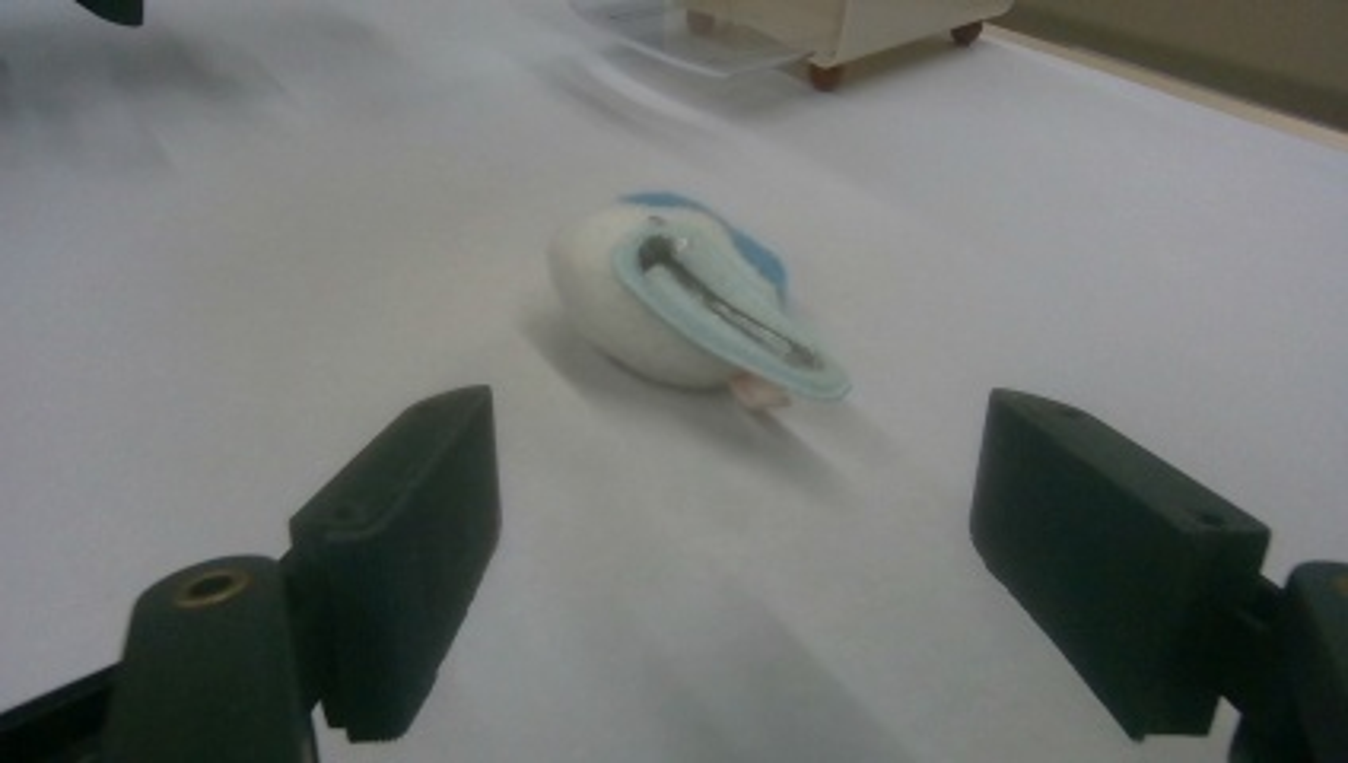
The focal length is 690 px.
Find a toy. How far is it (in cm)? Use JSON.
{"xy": [691, 309], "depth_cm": 16.6}
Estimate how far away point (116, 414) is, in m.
0.174
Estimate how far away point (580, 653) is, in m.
0.138
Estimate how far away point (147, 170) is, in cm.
25.7
